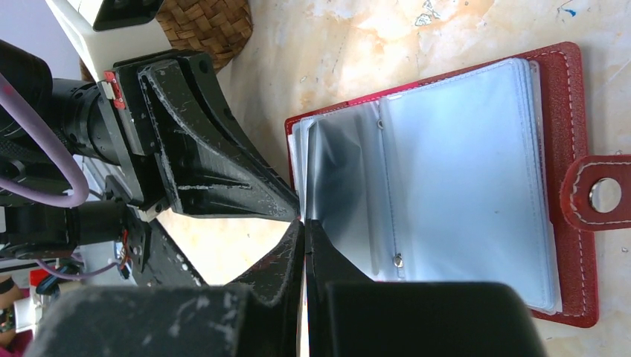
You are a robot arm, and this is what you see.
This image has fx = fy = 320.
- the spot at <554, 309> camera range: 12.2 cm
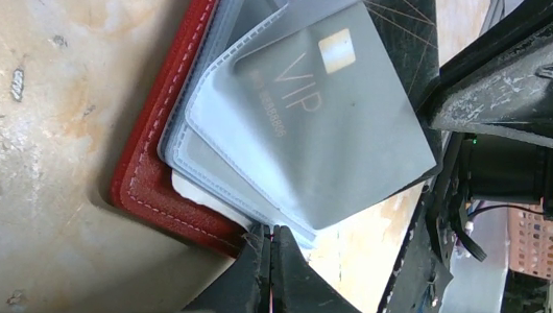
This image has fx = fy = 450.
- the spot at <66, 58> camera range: 9.3 cm
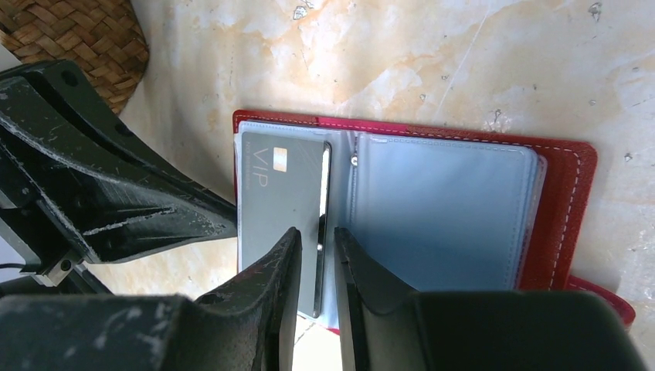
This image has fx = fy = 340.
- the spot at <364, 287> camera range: 8.3 cm
